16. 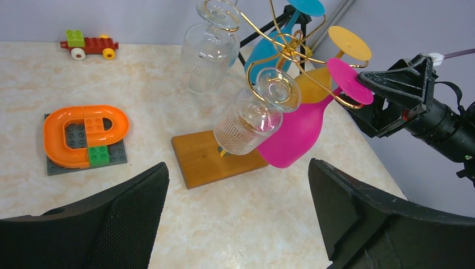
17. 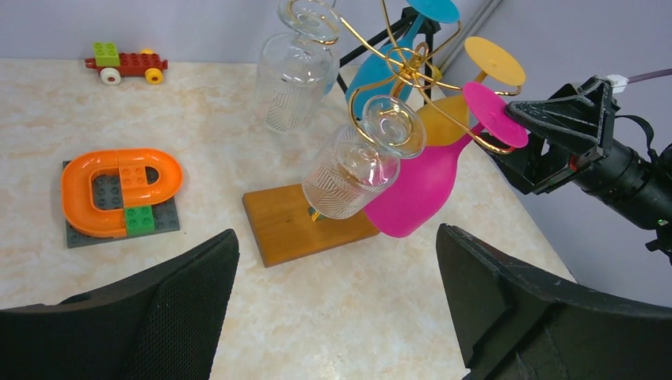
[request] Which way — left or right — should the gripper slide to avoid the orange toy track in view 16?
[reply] Right.
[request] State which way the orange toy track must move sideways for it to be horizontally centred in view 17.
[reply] Right.
